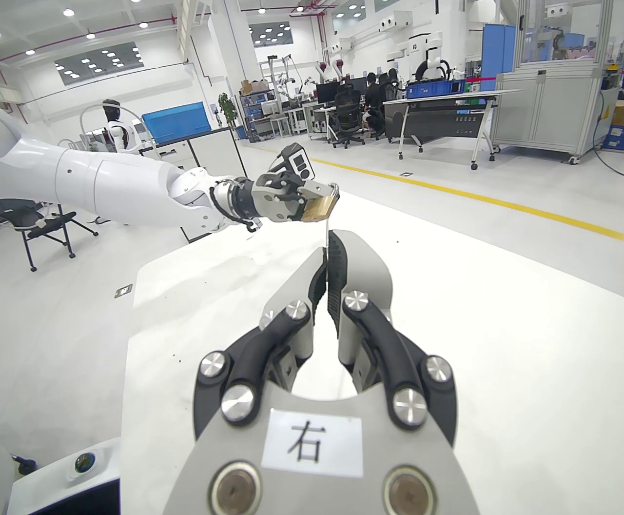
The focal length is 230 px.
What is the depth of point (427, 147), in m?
3.688
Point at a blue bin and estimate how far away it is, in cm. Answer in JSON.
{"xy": [187, 120], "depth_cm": 206.4}
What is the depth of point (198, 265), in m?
0.556
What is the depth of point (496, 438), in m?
0.180
